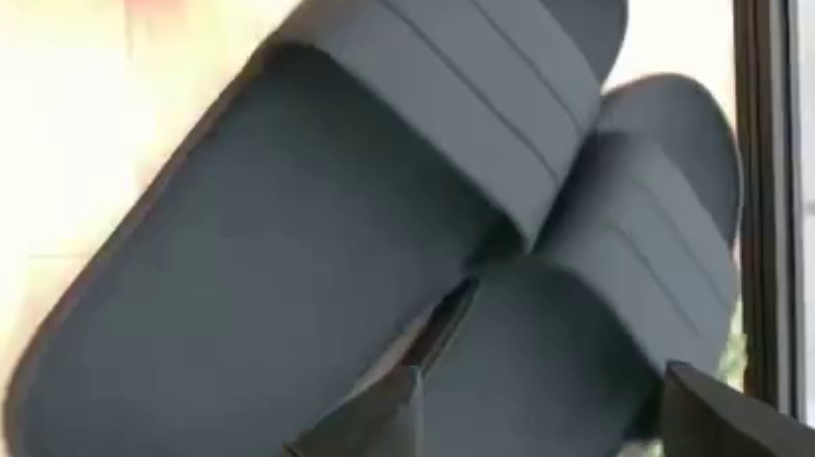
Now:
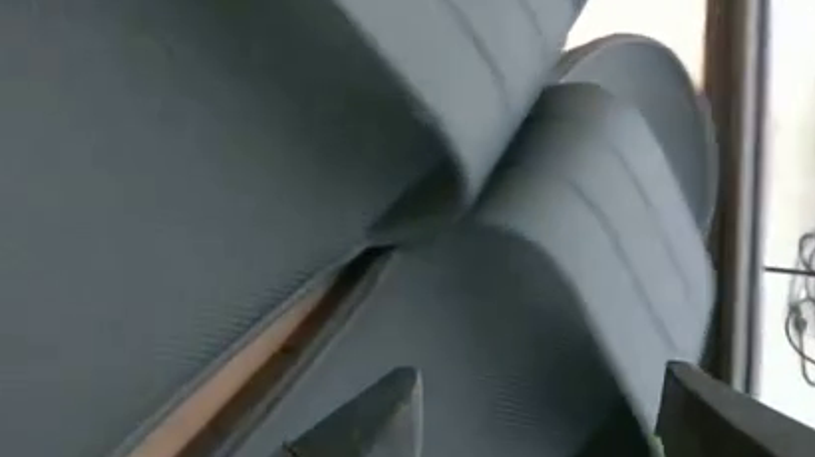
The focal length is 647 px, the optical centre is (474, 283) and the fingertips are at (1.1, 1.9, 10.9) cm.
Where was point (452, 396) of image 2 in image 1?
[526, 385]
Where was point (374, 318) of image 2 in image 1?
[471, 332]
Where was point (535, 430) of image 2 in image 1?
[595, 405]
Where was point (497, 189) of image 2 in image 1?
[551, 232]
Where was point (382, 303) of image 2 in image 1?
[475, 320]
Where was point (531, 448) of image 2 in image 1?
[593, 417]
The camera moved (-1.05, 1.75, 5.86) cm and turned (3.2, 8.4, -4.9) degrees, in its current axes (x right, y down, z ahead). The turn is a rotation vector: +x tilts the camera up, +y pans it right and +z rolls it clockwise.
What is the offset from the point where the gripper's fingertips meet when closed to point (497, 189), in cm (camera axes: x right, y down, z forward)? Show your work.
In image 1: (551, 232)
Lens distortion: small
Without the rotation = (551, 232) rotated by (-3.2, -8.4, 4.9) degrees = (458, 271)
Disparity in y = 271 - 189 = 82 px
Pixels from centre = 271 - 283 = -12 px
Depth = (focal length × move down - pixels from centre × move ahead) / disparity = (647 × 1.75 - (-12) × 5.86) / 82 = (1132.25 - (-70.32)) / 82 = 1202.57 / 82 = 14.7 cm
Right of the camera = (x - centre x) × depth / focal length = (497 - 474) × 14.7 / 647 = 0.5 cm
Down from the camera = (y - centre y) × depth / focal length = (189 - 283) × 14.7 / 647 = -2.1 cm
Offset = (right, down, depth) - fingertips = (0.5, -2.1, 14.7) - (1.1, 1.9, 10.9) = (-0.6, -4.0, 3.8) cm
If I closed now, would that point be between the fingertips? no
